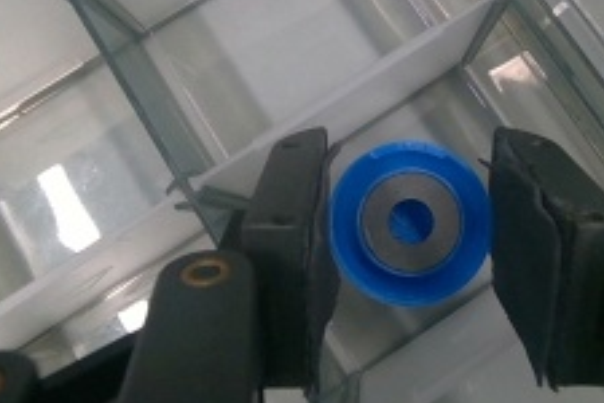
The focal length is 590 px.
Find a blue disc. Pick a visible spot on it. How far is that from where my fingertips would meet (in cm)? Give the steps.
Where the fingertips would meet: at (404, 173), depth ≈ 11.2 cm
Blue disc: at (409, 210), depth ≈ 9.6 cm
Forward = object depth - fingertip depth = 9.6 - 11.2 = -1.6 cm
Right of the fingertips ≈ -0.1 cm
Down from the fingertips ≈ 0.5 cm
Distance = √(forward² + right² + down²) = √((-1.6)² + (-0.1)² + 0.5²) = 1.7 cm
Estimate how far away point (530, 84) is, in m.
0.140
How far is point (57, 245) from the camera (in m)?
0.135
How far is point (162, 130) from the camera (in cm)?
10.5
